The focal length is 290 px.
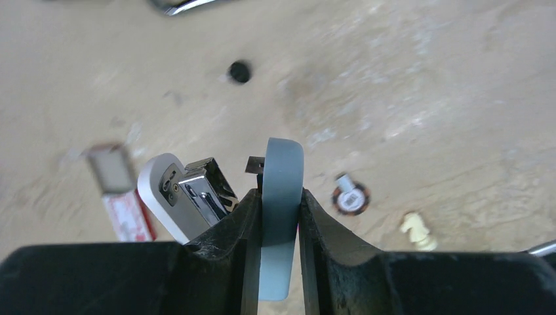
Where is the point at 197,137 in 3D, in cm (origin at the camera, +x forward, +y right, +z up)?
(29.5, -8.9, 2.5)

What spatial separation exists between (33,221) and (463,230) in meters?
0.508

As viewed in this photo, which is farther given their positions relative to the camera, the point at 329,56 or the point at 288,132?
the point at 288,132

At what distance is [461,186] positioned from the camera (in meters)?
0.292

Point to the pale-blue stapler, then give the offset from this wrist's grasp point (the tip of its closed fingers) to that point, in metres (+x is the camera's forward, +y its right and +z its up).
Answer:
(283, 167), offset (-0.023, 0.002, 0.023)

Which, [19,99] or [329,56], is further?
[19,99]

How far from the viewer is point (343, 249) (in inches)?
2.98

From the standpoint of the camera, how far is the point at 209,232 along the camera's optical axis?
9.0 cm

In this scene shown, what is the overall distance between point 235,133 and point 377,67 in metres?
0.150

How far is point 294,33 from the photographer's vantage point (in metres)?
0.255

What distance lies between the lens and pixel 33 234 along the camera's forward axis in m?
0.354

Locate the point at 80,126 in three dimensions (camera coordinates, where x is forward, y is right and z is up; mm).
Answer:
(300, -216, 37)

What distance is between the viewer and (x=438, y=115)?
0.885 feet

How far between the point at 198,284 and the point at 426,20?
280 mm

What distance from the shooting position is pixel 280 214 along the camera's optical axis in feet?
0.421

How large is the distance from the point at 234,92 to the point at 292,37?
0.244 feet

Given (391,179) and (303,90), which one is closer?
(303,90)

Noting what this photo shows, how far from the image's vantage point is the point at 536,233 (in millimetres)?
304
